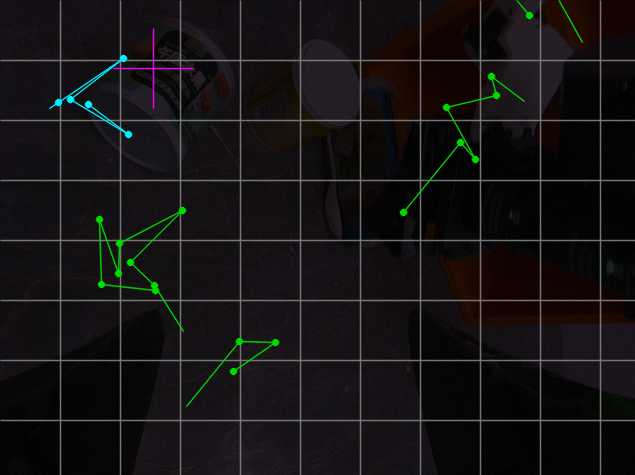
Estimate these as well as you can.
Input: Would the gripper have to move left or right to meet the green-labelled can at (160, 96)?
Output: left
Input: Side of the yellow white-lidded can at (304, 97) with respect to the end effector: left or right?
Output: right
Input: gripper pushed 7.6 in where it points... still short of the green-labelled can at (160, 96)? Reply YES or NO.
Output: NO
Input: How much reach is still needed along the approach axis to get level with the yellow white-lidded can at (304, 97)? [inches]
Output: 8.1
